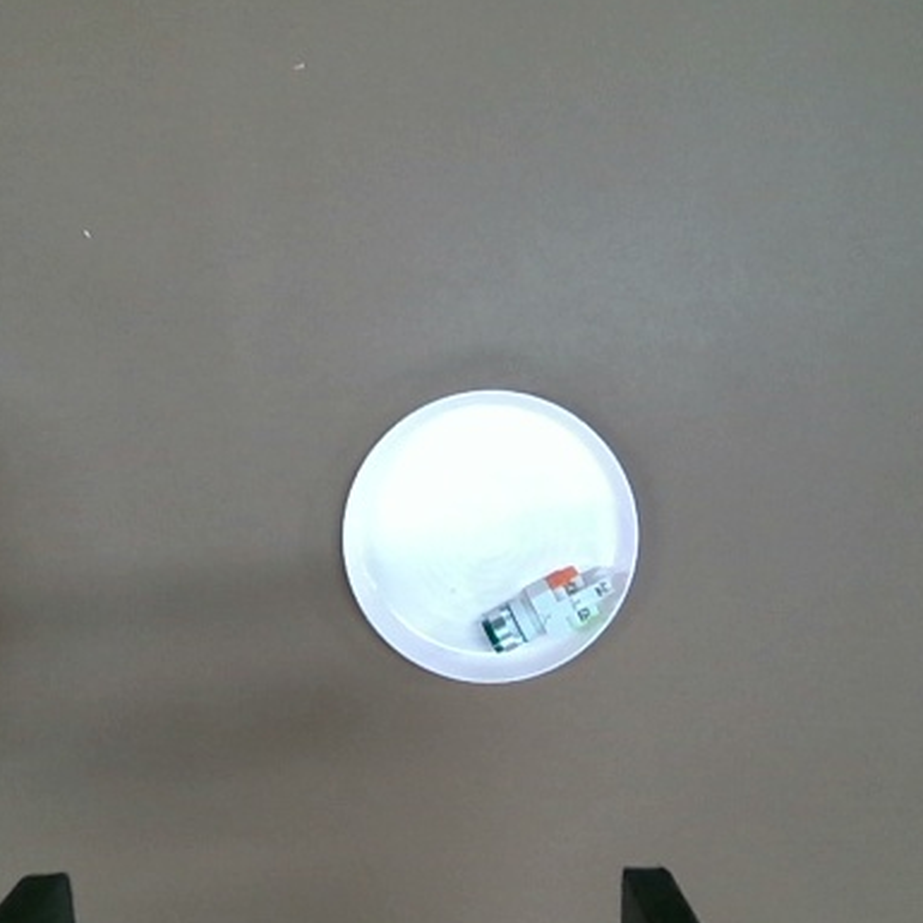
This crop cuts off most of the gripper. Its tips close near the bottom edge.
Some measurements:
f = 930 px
The pale pink plate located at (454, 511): lateral and vertical shift needed to align the TCP, in mm?
=> right 41 millimeters; up 36 millimeters
How far forward must the end effector still travel before its fingertips draw level with the pale pink plate, in mm?
=> 418 millimeters
